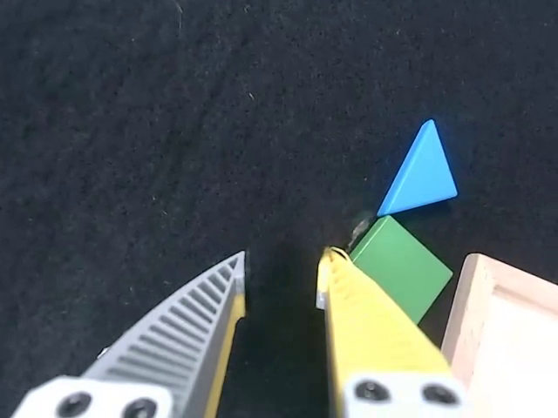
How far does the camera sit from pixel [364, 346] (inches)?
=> 3.6in
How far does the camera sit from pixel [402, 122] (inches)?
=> 6.6in
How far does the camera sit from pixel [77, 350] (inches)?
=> 5.3in
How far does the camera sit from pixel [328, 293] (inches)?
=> 4.6in
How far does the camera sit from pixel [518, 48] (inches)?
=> 7.1in
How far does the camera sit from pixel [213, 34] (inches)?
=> 6.3in
